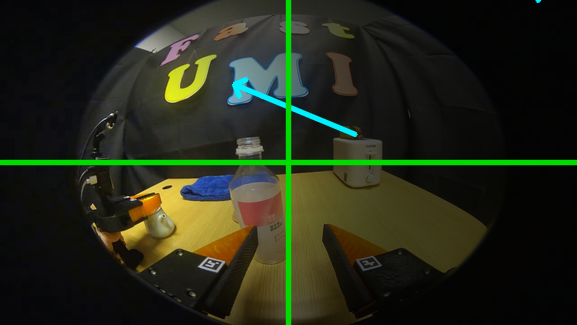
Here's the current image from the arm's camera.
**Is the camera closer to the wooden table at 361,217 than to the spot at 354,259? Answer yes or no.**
no

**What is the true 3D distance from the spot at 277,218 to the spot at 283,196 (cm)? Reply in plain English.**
The straight-line distance between the spot at 277,218 and the spot at 283,196 is 26.0 centimetres.

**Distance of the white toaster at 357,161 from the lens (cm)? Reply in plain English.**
The depth of the white toaster at 357,161 is 33.1 centimetres.

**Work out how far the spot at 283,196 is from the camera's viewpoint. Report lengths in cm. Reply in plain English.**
The picture puts the spot at 283,196 at a depth of 38.7 centimetres.

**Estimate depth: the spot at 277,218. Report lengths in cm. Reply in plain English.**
The spot at 277,218 is at a depth of 12.9 centimetres.

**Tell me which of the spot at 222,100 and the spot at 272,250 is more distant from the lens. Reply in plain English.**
Comparing how far the spot at 222,100 and the spot at 272,250 are from the camera, the farther is the spot at 222,100.

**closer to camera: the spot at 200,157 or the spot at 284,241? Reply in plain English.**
Of the spot at 284,241 and the spot at 200,157, the one nearer the lens is the spot at 284,241.

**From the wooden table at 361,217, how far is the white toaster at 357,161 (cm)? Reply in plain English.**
The direct distance between the wooden table at 361,217 and the white toaster at 357,161 works out to 16.2 centimetres.

